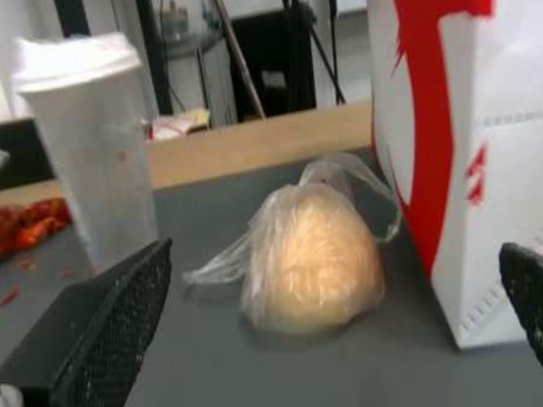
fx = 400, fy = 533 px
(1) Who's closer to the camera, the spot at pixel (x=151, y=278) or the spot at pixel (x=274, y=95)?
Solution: The spot at pixel (x=151, y=278)
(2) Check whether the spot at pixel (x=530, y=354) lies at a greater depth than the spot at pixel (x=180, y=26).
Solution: No
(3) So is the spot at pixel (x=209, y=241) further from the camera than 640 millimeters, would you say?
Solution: No
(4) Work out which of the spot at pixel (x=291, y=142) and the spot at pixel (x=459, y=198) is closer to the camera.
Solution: The spot at pixel (x=459, y=198)
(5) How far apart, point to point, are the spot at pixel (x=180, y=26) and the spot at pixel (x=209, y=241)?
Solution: 1712 millimeters
